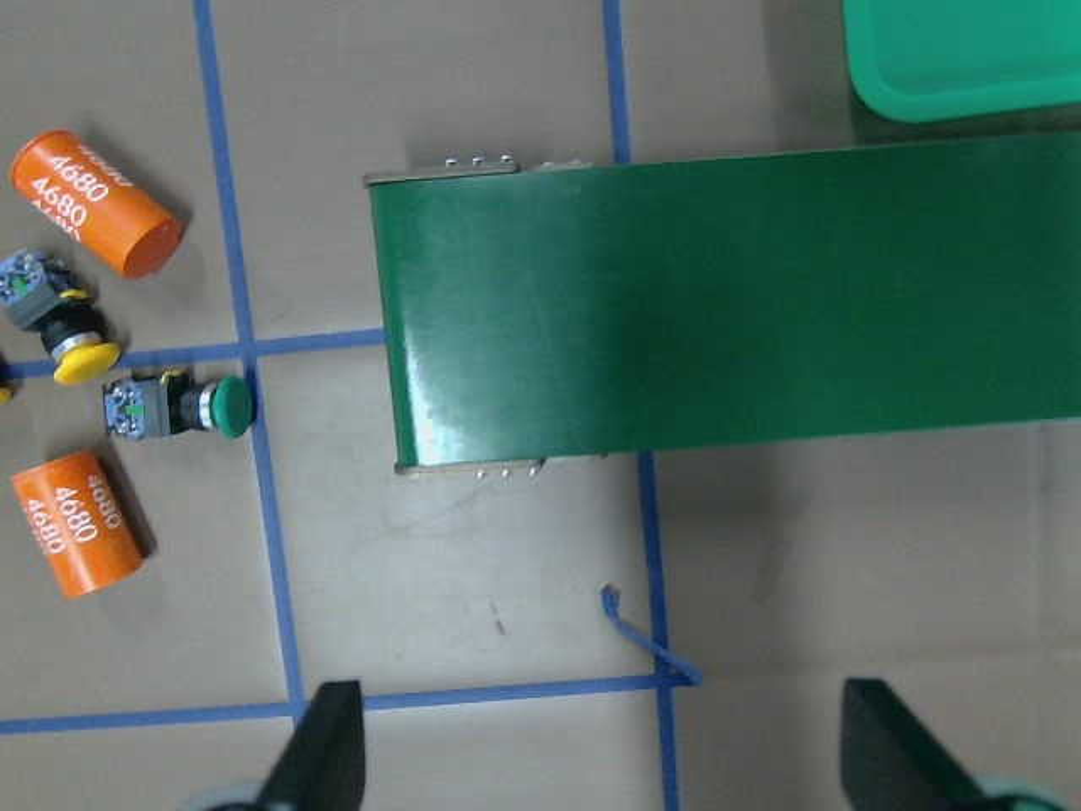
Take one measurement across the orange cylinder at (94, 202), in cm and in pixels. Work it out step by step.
Real size ≈ 4.3 cm
Edges: (69, 233), (119, 174)
Size in the image = √((119 - 69)² + (233 - 174)²) = 77 px
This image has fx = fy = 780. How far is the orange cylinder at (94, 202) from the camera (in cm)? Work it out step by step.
Depth = focal length × real size / size in the image = 780 × 4.3 / 77 = 43.6 cm
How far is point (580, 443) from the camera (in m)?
0.414
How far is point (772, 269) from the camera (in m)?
0.401
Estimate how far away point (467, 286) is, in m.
0.407
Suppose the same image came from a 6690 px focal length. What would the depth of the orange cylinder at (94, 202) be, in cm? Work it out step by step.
Depth = focal length × real size / size in the image = 6690 × 4.3 / 77 = 373.6 cm
